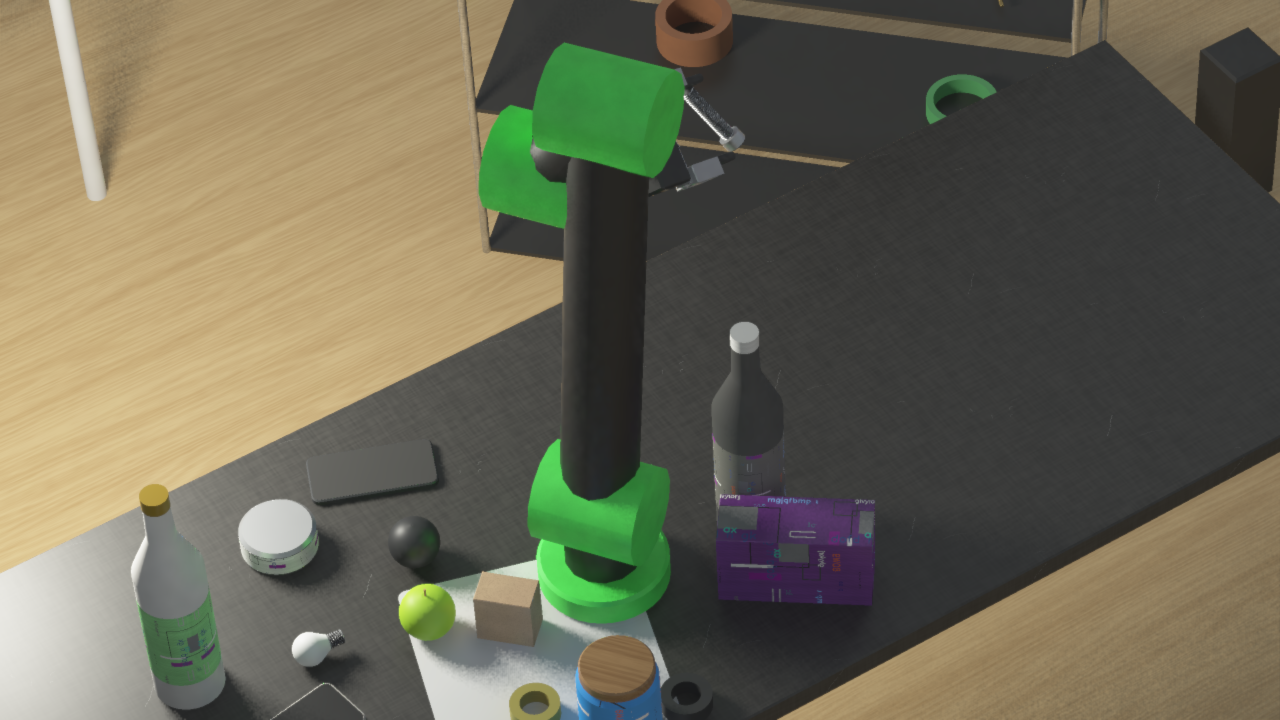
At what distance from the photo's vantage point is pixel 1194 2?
6144 millimetres

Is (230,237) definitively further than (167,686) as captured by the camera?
Yes

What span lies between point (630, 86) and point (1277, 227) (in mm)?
1068

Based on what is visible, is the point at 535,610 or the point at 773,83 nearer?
the point at 535,610

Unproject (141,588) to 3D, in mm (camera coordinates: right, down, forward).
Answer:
(-511, 234, 4383)

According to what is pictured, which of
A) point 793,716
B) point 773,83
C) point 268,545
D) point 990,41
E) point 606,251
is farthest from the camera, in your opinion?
point 990,41

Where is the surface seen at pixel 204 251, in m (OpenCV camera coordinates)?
(-0.600, -0.150, 5.890)

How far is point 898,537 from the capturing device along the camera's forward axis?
182.34 inches

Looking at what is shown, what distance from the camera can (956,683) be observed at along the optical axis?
5316 mm

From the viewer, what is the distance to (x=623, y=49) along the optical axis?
5.734 meters

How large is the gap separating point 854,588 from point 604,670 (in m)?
0.326

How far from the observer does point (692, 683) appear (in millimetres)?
4484

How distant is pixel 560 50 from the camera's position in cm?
420.7

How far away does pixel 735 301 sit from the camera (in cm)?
488.3

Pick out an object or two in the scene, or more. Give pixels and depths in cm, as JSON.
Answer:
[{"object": "bulb", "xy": [315, 647], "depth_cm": 452.2}, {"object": "jar", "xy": [618, 681], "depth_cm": 436.2}]

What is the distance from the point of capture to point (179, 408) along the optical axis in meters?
5.692

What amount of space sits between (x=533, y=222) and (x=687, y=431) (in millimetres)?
1188

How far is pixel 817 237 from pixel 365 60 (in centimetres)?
136.5
